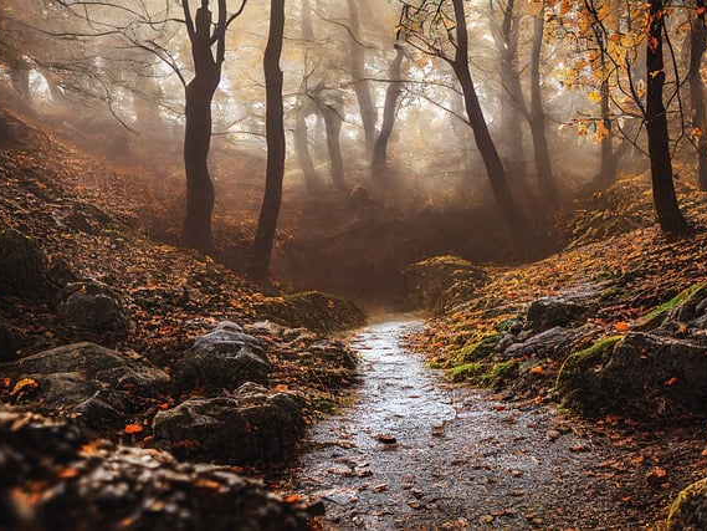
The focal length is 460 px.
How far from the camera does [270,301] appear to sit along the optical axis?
33.2 ft

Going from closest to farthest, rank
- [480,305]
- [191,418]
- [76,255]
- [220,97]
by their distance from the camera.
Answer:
[191,418]
[76,255]
[480,305]
[220,97]

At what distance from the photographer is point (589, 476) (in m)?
3.34

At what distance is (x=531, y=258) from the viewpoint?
1479 centimetres

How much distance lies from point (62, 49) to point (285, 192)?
446 inches

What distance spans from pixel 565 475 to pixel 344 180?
822 inches

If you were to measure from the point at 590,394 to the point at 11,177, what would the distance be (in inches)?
443

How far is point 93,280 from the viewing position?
24.1ft

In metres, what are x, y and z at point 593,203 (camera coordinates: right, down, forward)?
(8.73, -2.26, 16.53)

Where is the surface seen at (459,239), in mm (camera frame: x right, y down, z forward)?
(4312, -1063, 18654)

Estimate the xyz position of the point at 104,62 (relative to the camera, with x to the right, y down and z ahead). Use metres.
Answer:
(-12.95, -10.57, 24.33)

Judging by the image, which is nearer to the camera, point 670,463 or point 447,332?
point 670,463

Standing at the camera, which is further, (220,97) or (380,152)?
(220,97)

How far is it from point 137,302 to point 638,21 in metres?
9.07

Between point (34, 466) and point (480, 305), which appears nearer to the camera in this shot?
point (34, 466)

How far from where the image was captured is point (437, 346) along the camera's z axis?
843 centimetres

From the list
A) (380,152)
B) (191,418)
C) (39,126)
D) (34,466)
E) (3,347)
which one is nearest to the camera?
(34,466)

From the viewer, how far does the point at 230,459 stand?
385 cm

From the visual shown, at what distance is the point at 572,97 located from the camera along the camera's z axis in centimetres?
3397

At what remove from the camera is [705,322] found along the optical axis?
440 centimetres

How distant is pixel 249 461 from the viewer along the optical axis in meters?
3.92

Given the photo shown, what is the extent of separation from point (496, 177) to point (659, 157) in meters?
6.23

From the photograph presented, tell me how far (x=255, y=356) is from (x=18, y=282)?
10.7ft
